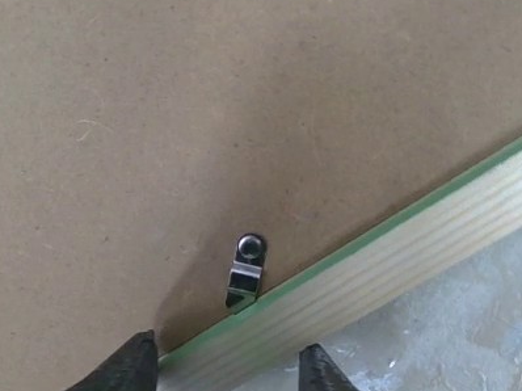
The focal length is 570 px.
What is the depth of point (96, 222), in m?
0.146
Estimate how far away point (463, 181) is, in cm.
13.0
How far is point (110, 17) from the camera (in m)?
0.128
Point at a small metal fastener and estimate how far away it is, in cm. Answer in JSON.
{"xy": [249, 256], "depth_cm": 14.3}
